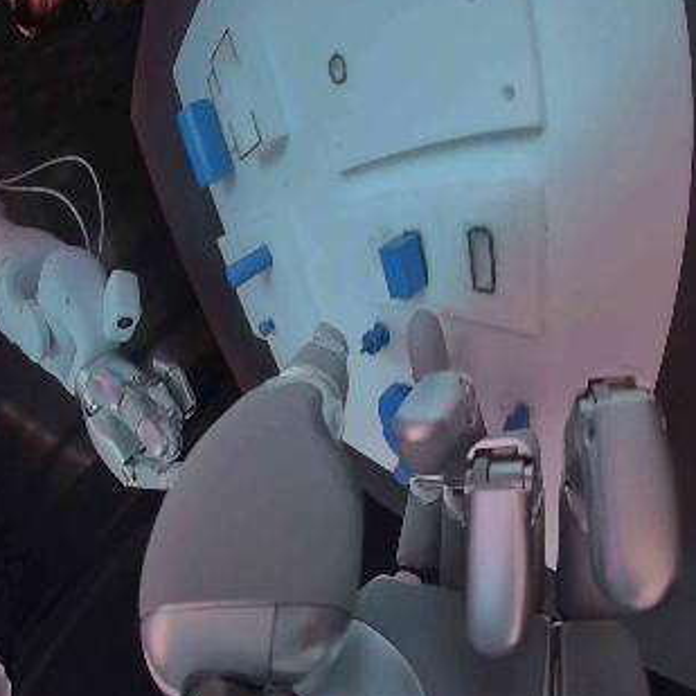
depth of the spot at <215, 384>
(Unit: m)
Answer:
1.101
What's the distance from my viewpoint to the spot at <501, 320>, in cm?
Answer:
12.6
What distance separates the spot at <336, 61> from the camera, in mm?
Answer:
128
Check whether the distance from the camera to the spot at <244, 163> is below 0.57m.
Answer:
yes
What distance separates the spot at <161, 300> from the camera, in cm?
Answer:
92.3
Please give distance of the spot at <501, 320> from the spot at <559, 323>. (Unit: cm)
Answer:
2.6
